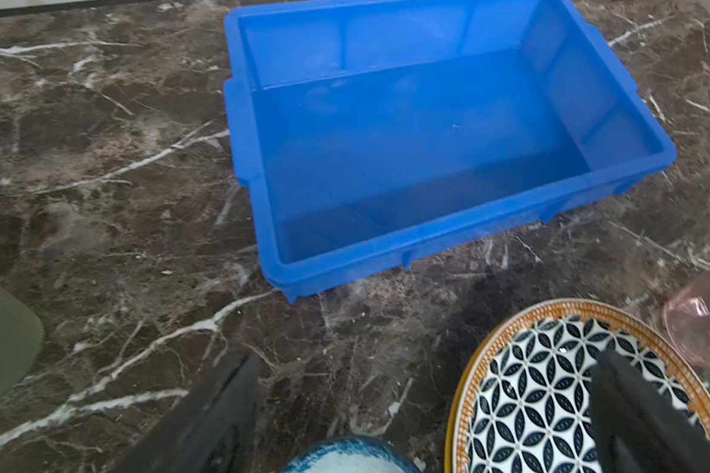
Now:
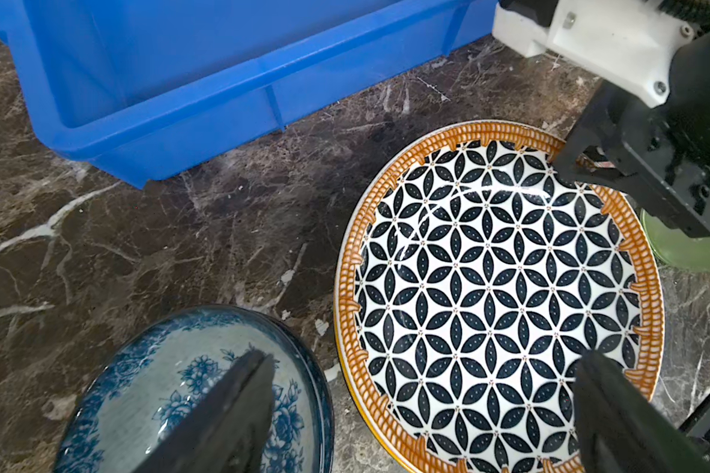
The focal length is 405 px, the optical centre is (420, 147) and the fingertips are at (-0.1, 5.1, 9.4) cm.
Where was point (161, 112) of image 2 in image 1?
[348, 260]
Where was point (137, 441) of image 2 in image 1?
out of view
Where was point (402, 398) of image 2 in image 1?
out of view
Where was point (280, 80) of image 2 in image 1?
[424, 239]
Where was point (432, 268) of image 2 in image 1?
[528, 431]
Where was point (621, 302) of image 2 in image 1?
out of view
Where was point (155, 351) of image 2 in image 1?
[310, 467]
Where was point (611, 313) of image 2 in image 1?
out of view
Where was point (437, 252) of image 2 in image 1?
[533, 415]
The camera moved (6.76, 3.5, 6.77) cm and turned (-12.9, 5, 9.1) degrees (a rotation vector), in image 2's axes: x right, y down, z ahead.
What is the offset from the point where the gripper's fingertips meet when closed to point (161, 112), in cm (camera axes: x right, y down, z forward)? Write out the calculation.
Same point in image 1: (348, 260)
Lens distortion: small
With the camera's turn undone = (348, 260) rotated by (12.9, -5, -9.1) degrees = (326, 180)
Parallax in x = 326 - 161 = 165 px
Pixels from centre = 326 - 420 = -94 px
Depth = (focal length * move right - pixels from centre * move ahead) / parallax = (405 * 6.76 - (-94) * 6.77) / 165 = (2737.8 - (-636.38)) / 165 = 3374.18 / 165 = 20.4 cm
Right of the camera = (x - centre x) * depth / focal length = (161 - 420) * 20.4 / 405 = -13.0 cm
Down from the camera = (y - centre y) * depth / focal length = (112 - 147) * 20.4 / 405 = -1.8 cm
Offset = (right, down, depth) - fingertips = (-13.0, -1.8, 20.4) - (-0.1, 5.1, 9.4) = (-12.9, -6.9, 11.0) cm
If I closed now, would that point be between the fingertips? no
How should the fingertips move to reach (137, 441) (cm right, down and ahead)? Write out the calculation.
Same point in image 1: out of view, so can't triangulate
Depth ≈ 20.0 cm
Right of the camera ≈ -14.0 cm
Down from the camera ≈ 13.6 cm
Offset = (right, down, depth) - fingertips = (-14.0, 13.6, 20.0) - (-0.1, 5.1, 9.4) = (-13.9, 8.5, 10.6) cm
If I closed now, would that point be between the fingertips? no
